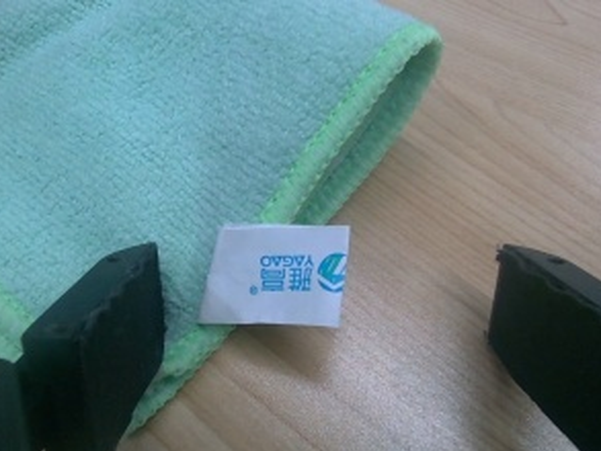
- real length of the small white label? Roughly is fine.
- 3 centimetres.
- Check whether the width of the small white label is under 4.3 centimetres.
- Yes.
